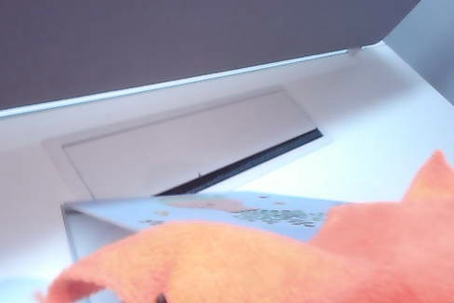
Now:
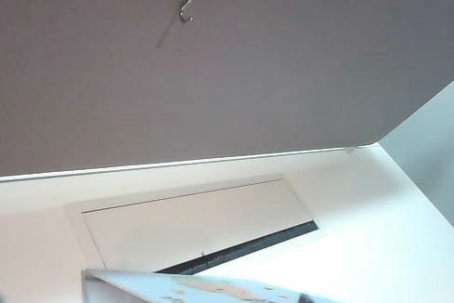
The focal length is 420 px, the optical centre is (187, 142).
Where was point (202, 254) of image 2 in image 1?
[199, 173]
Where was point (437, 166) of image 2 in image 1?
[449, 59]
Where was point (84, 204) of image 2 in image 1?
[62, 137]
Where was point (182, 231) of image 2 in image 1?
[174, 154]
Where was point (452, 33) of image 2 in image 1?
out of view
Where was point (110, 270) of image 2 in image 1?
[99, 200]
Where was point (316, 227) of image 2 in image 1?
[320, 135]
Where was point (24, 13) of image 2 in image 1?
out of view
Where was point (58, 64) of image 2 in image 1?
out of view
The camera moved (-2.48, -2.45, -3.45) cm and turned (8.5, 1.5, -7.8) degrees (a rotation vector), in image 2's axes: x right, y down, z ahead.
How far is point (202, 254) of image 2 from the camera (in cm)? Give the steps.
Match in image 1: (199, 173)
Lens distortion: small
With the camera's turn undone = (199, 173) rotated by (-8.5, -1.5, 7.8) degrees = (179, 237)
Shift in x = 179 - 202 = -23 px
Pixels from centre = 179 - 187 = -8 px
Depth = (focal length · move right - pixels from centre · move ahead) / shift = (420 · (-2.48) - (-8) · (-3.45)) / (-23) = (-1041.6 - 27.6) / (-23) = -1069.2 / (-23) = 46.5 cm
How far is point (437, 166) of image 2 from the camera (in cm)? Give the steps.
Match in image 1: (449, 59)
Lens distortion: small
With the camera's turn undone = (449, 59) rotated by (-8.5, -1.5, 7.8) degrees = (435, 157)
Shift in y = 157 - 166 = -9 px, too small to triangulate
Estimated depth ≈ 118.8 cm
